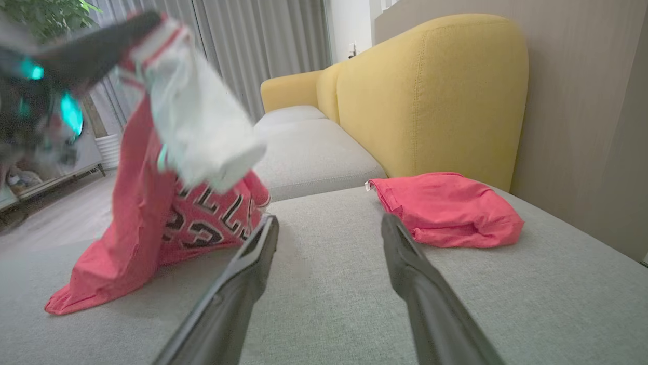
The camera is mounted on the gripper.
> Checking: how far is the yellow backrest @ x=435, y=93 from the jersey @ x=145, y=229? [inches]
around 23.3 in
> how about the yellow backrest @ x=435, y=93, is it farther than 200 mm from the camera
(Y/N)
Y
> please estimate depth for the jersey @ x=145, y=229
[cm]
around 25.8 cm
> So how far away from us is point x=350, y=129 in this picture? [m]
around 1.289 m
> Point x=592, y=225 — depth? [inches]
around 20.2 in
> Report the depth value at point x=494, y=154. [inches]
around 25.2 in
